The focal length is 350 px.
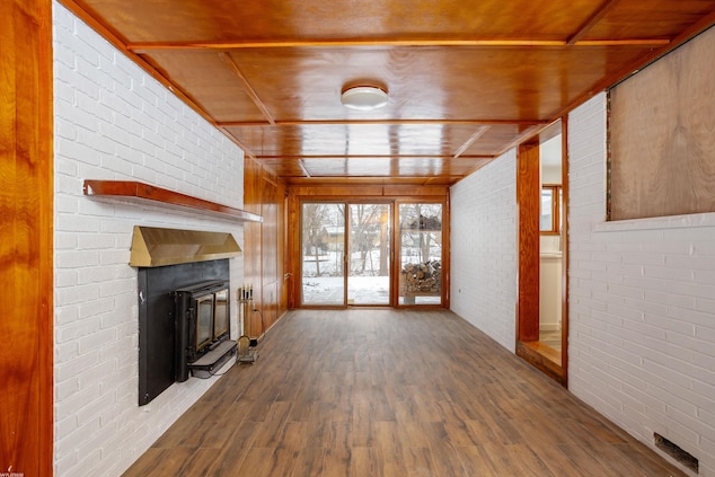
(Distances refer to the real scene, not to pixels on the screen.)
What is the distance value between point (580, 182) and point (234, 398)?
324 centimetres

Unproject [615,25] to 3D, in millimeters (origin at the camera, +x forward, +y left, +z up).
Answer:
(1769, -1305, 1079)

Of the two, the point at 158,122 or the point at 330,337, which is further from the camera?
the point at 330,337

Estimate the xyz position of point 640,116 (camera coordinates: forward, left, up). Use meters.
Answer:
(2.20, -1.78, 0.77)

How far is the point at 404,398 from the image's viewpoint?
2.78 metres

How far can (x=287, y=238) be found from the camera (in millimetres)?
6250

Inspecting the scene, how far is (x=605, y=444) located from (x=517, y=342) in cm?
170

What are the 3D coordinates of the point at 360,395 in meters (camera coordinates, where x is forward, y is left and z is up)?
(2.84, -0.02, -1.27)

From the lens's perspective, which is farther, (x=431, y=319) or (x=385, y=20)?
(x=431, y=319)

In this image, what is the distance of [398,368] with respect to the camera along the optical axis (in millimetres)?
3438

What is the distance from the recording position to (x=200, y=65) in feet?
7.08

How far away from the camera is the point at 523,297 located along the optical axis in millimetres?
3795

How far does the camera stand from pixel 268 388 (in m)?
2.99

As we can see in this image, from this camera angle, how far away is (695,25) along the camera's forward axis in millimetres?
1771

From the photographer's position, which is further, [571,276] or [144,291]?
[571,276]

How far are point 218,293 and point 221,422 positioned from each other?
93 cm

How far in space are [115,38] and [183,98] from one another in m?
0.74

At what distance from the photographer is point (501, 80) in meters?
2.37

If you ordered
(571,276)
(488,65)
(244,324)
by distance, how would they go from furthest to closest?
(244,324) > (571,276) > (488,65)

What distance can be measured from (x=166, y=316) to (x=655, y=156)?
10.4ft

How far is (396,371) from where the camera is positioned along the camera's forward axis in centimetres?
335

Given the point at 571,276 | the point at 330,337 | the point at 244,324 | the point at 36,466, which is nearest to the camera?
the point at 36,466

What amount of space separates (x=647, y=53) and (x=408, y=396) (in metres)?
2.79
